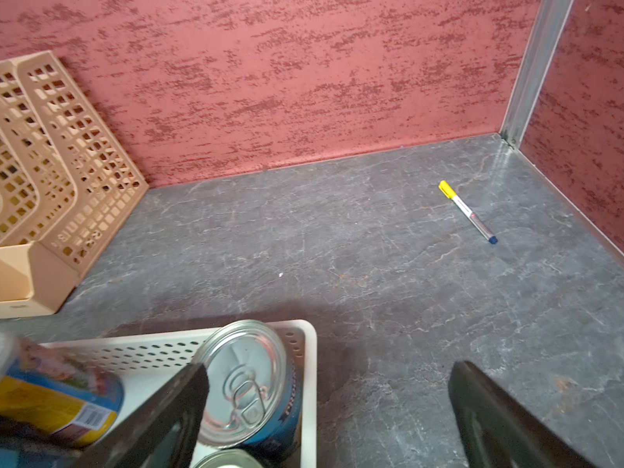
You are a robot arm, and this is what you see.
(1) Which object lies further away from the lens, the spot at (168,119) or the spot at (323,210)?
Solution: spot at (168,119)
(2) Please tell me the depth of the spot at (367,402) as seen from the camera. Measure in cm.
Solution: 27.8
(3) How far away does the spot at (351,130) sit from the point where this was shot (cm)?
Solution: 58.5
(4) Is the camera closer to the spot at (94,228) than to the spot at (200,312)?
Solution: no
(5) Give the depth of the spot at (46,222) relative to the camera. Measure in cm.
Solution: 51.2
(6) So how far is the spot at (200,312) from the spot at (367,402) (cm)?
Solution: 25.7
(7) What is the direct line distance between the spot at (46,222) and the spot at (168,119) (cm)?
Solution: 28.8
